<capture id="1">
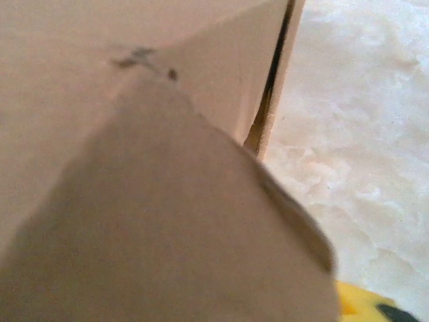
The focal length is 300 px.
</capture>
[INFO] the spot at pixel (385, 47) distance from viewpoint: 192 mm.
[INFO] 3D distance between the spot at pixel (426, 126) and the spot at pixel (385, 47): 57 mm.
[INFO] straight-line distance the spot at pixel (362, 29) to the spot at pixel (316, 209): 125 mm.
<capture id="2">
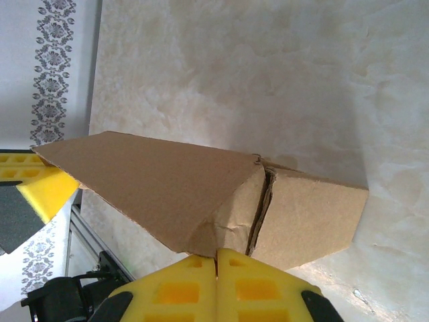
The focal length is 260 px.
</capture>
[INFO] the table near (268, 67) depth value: 277 mm.
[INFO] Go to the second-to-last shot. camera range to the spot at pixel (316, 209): 166 mm.
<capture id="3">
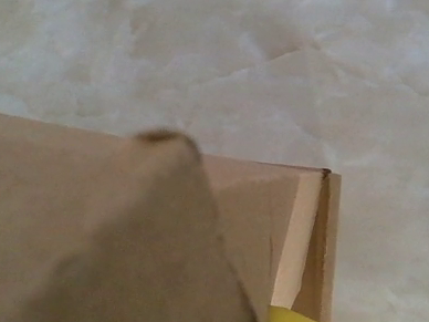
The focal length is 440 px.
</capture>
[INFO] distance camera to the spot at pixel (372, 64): 239 mm.
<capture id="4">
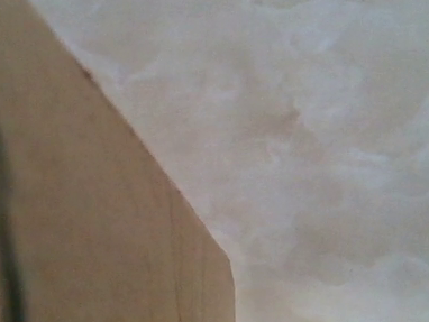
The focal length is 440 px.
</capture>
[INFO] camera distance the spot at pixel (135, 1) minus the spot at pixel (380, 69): 28 mm.
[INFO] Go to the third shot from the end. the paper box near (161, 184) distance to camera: 104 mm.
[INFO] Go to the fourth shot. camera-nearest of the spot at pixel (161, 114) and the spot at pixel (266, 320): The spot at pixel (266, 320).
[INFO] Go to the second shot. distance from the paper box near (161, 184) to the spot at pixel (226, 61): 254 mm.
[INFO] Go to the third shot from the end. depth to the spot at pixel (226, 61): 318 mm.
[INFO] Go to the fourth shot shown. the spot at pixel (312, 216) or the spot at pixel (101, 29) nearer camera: The spot at pixel (312, 216).
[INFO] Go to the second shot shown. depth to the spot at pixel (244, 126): 300 mm.
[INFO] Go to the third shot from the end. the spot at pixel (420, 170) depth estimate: 188 mm.
